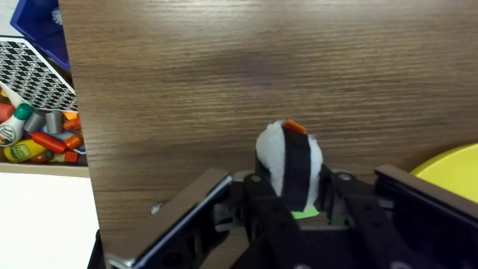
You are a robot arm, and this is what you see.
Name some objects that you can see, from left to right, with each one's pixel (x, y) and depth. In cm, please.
- white toy bottle: [11, 130]; 82.4 cm
- yellow toy bottle: [23, 150]; 84.8 cm
- green plastic object: [23, 111]; 81.1 cm
- blue plastic bin: [33, 19]; 58.7 cm
- red toy bottle: [59, 147]; 84.7 cm
- cardboard box: [63, 169]; 84.0 cm
- yellow plate: [455, 170]; 21.5 cm

